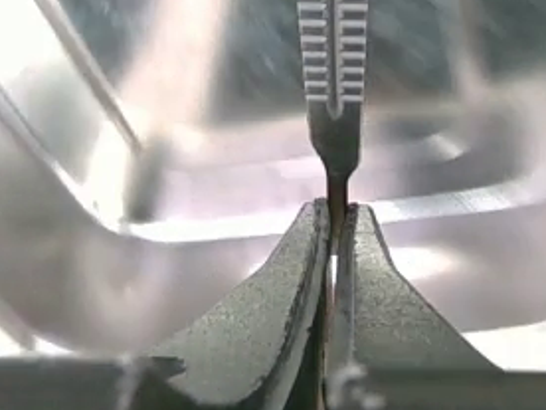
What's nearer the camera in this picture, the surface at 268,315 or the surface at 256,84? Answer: the surface at 268,315
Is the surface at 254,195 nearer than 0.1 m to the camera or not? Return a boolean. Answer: false
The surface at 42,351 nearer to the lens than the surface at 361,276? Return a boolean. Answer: false
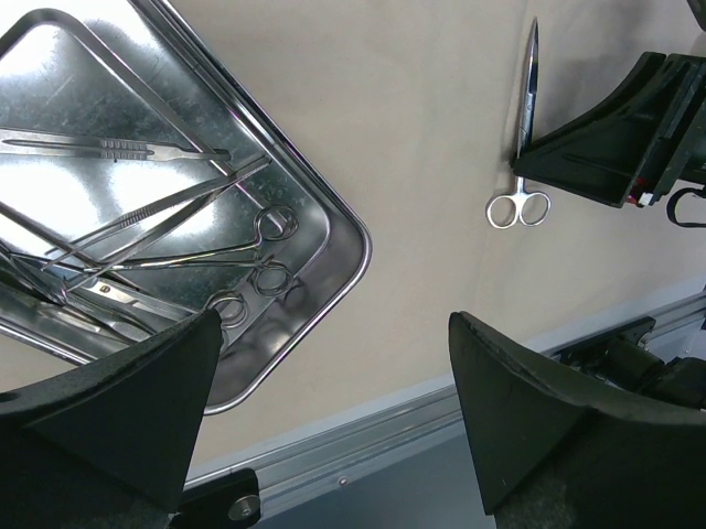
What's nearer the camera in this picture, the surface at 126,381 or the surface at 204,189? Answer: the surface at 126,381
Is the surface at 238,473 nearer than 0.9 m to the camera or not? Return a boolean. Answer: true
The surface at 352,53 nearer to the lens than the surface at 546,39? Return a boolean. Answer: true
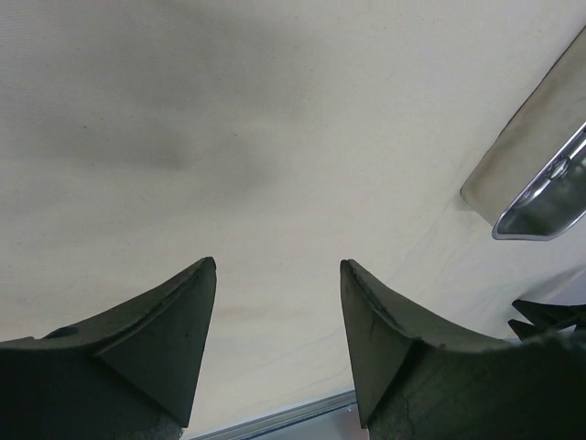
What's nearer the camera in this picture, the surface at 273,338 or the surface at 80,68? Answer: the surface at 80,68
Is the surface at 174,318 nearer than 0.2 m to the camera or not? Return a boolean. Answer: true
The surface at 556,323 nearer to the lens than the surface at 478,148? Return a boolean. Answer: false
